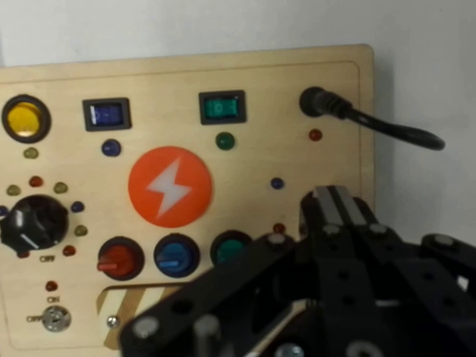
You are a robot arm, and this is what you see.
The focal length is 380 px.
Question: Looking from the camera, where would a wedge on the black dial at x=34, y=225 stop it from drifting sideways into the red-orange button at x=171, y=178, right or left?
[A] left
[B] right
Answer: B

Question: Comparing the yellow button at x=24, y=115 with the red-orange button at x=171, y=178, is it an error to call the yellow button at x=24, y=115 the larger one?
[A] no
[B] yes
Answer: B

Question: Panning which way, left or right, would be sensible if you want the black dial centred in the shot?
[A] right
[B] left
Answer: B

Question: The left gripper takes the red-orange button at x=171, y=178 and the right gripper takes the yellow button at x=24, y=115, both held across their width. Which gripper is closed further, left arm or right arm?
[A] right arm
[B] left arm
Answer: A

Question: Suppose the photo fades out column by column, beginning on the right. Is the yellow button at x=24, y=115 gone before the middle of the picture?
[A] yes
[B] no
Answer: B

